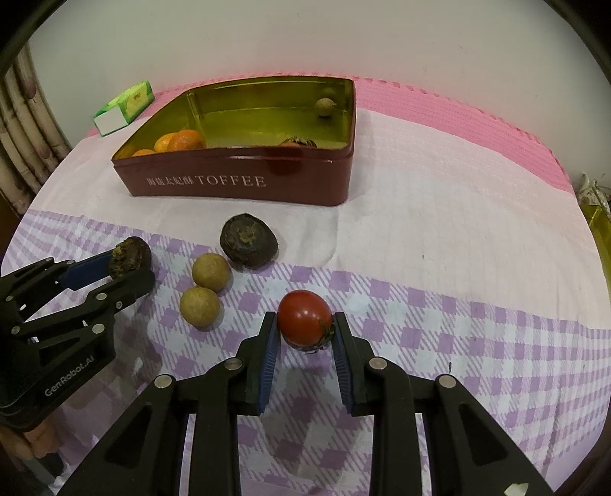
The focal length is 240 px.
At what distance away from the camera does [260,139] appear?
0.23 meters

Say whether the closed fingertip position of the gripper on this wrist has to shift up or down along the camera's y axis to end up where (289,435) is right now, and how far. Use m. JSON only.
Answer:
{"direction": "down", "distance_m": 0.059}

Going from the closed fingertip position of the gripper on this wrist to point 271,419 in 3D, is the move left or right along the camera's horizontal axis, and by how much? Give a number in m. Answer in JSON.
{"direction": "left", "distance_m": 0.019}

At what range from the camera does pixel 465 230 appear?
0.16 meters

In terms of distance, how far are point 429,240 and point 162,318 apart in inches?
7.89

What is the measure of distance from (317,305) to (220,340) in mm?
66

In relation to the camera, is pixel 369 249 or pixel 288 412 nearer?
pixel 288 412

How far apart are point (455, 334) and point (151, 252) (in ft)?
0.76

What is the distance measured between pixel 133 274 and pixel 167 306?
3.3cm

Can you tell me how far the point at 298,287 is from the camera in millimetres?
145

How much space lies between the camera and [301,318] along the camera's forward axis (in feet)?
0.35

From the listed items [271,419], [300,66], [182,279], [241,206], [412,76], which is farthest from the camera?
[300,66]

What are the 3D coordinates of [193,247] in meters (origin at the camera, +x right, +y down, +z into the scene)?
(-0.084, -0.009, 0.164)

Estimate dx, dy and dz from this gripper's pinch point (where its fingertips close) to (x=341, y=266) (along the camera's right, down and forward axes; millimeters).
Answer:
(23, -32, 22)

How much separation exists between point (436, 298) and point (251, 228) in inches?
5.08

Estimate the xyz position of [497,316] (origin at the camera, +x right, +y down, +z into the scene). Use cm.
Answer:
(14.2, 4.2, 12.5)

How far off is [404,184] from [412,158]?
0.157 feet

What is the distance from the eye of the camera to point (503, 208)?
0.578 feet

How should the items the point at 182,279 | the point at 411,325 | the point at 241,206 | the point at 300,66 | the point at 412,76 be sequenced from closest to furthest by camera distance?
the point at 411,325 < the point at 182,279 < the point at 241,206 < the point at 412,76 < the point at 300,66

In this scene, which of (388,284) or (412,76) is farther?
(412,76)

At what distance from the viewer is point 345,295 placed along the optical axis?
14.0 cm

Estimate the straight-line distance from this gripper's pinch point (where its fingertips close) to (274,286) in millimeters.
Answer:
32

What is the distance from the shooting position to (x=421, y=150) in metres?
0.22

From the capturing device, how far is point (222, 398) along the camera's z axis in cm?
6.1

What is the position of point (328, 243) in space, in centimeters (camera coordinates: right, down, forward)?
(1.7, -1.1, 16.0)

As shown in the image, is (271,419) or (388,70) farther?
(388,70)

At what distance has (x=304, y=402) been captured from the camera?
4.36 inches
